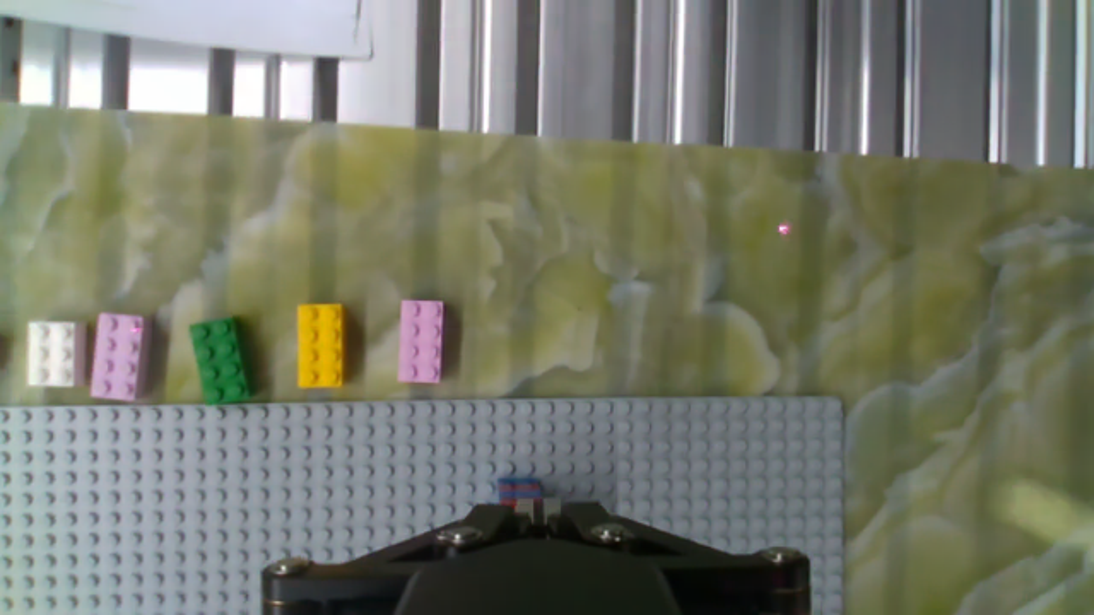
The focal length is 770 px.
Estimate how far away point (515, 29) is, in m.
0.312
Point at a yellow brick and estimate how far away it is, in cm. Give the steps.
Location: (320, 318)
Endpoints: (321, 304), (321, 386)
Span in the image = 386 - 304 = 82 px
Real span ≈ 3.1 cm
Depth = focal length * real span / span in the image = 770 * 3.1 / 82 = 29.1 cm
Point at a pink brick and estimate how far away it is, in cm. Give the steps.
Location: (423, 313)
Endpoints: (419, 381), (423, 300)
Span in the image = sqrt((423 - 419)^2 + (381 - 300)^2) = 81 px
Real span ≈ 3.1 cm
Depth = focal length * real span / span in the image = 770 * 3.1 / 81 = 29.5 cm
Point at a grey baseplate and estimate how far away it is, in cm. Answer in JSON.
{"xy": [161, 496], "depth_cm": 29.6}
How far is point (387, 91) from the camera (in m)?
0.307
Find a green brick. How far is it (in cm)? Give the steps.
Location: (223, 369)
Endpoints: (212, 322), (229, 402)
Span in the image = sqrt((229 - 212)^2 + (402 - 322)^2) = 82 px
Real span ≈ 3.1 cm
Depth = focal length * real span / span in the image = 770 * 3.1 / 82 = 29.1 cm
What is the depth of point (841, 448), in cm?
31.8
